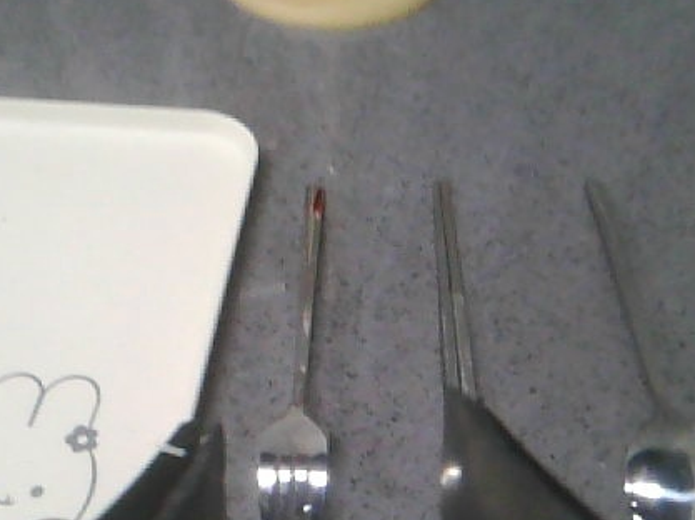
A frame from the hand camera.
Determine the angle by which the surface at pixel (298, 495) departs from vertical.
About 78°
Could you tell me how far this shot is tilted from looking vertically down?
About 42°
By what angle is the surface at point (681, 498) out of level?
About 25°
